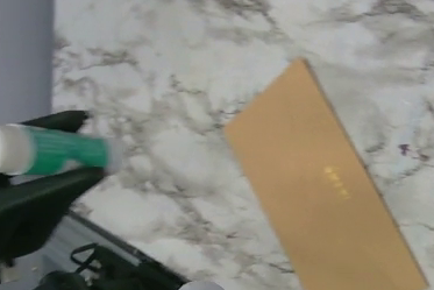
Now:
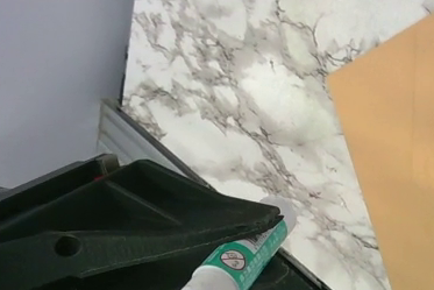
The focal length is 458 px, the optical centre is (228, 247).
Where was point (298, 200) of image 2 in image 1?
[218, 244]
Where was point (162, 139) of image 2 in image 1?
[89, 215]
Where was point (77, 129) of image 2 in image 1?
hidden
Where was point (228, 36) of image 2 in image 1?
[137, 112]
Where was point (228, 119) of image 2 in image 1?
[146, 184]
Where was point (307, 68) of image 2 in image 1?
[206, 125]
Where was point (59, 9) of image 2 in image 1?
out of view
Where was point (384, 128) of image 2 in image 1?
[277, 162]
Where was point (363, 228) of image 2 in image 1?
[278, 256]
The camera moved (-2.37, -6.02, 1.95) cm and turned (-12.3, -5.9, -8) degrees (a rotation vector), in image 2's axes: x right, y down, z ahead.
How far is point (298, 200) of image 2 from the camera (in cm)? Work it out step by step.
Same point in image 1: (218, 244)
Lens distortion: small
Without the rotation = (218, 244) rotated by (12.3, 5.9, 8) degrees = (273, 146)
Shift in y = 146 − 200 = -54 px
Pixels from centre = 146 − 247 = -101 px
Depth = (focal length × move down − pixels from centre × move ahead) ÷ shift = (458 × (-6.02) − (-101) × 1.95) ÷ (-54) = (-2757.16 − (-196.95)) ÷ (-54) = -2560.21 ÷ (-54) = 47.4 cm
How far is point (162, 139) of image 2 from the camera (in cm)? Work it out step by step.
Same point in image 1: (89, 215)
Lens distortion: small
Without the rotation = (89, 215) rotated by (12.3, 5.9, 8) degrees = (147, 99)
Shift in y = 99 − 139 = -40 px
Pixels from centre = 99 − 247 = -148 px
Depth = (focal length × move down − pixels from centre × move ahead) ÷ shift = (458 × (-6.02) − (-148) × 1.95) ÷ (-40) = (-2757.16 − (-288.6)) ÷ (-40) = -2468.56 ÷ (-40) = 61.7 cm
